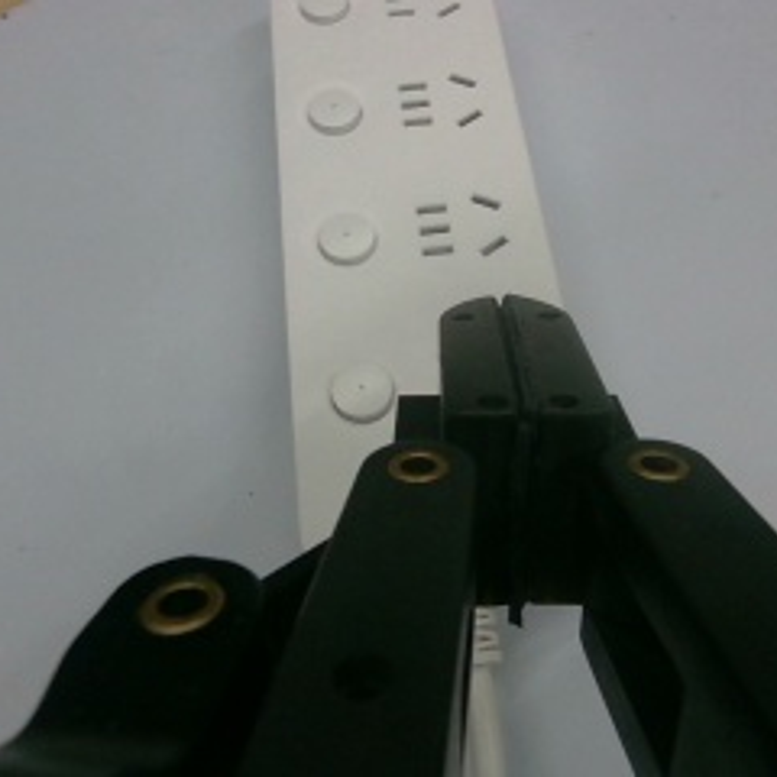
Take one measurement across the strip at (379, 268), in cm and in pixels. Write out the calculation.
Physical size ≈ 6.7 cm
Endpoints: (286, 273), (551, 259)
Size in the image = √((551 - 286)² + (273 - 259)²) = 265 px
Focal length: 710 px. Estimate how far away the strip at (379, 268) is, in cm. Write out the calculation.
Distance = focal length × physical size / size in the image = 710 × 6.7 / 265 = 18.0 cm
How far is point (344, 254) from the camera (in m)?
0.18
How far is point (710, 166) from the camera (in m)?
0.23
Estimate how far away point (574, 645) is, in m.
0.17
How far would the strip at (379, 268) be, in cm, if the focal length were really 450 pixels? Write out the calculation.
Distance = focal length × physical size / size in the image = 450 × 6.7 / 265 = 11.4 cm
